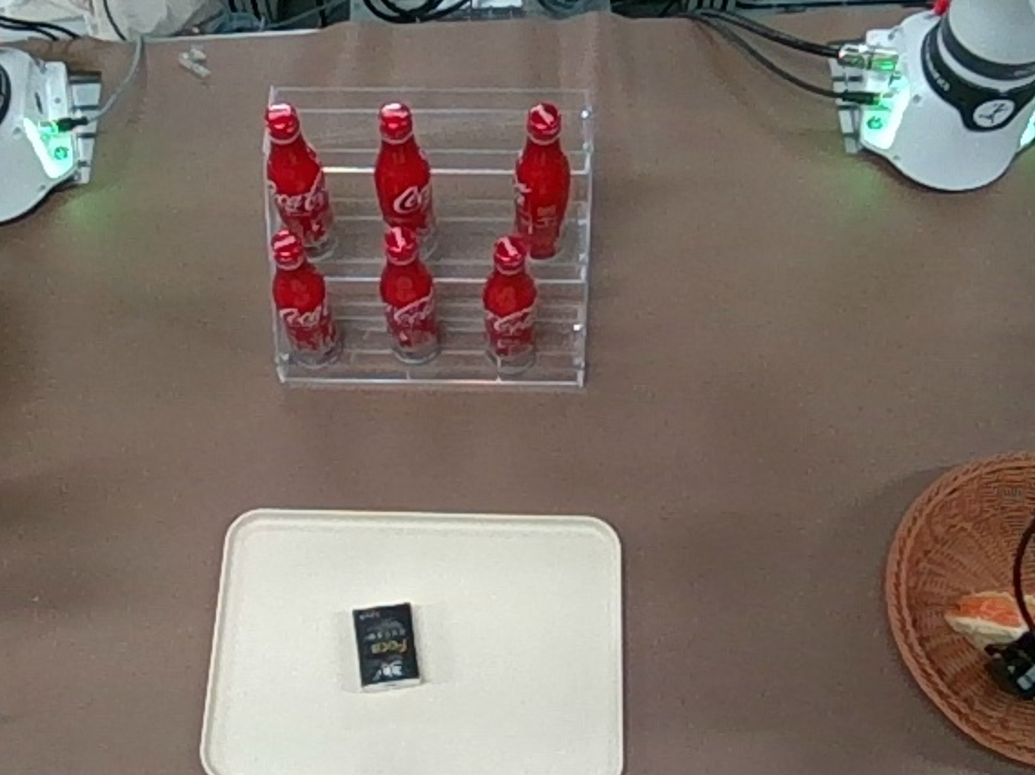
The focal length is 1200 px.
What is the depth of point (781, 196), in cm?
125.7
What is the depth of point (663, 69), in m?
1.329
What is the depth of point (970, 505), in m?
1.091
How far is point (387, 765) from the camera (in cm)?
105.0
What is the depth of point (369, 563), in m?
1.123
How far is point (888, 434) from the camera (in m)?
1.151
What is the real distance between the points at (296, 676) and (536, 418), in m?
0.341
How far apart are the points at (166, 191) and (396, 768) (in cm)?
67.6
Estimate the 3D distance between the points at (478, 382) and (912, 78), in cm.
52.8
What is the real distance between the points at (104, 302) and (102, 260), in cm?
5.3
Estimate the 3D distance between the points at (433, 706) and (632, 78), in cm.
72.7
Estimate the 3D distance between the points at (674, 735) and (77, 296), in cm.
75.4
